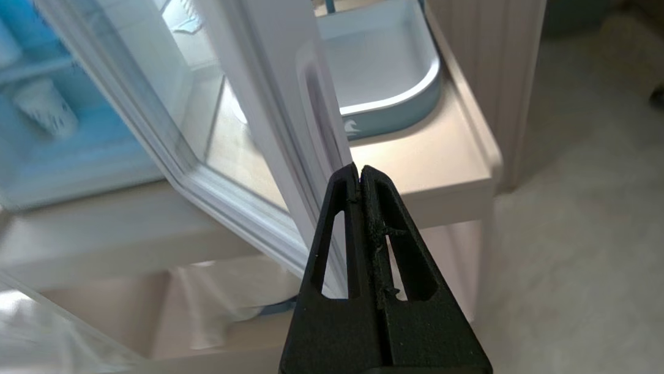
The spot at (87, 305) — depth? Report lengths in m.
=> Somewhere near 0.855 m.
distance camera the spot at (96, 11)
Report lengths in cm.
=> Somewhere near 46.0 cm.
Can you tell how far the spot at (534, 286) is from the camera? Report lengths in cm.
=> Around 133.5 cm.
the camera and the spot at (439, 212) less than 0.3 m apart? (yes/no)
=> no
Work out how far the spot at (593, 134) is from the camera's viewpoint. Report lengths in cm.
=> 166.6 cm.
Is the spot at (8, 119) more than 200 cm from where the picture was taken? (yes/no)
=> no
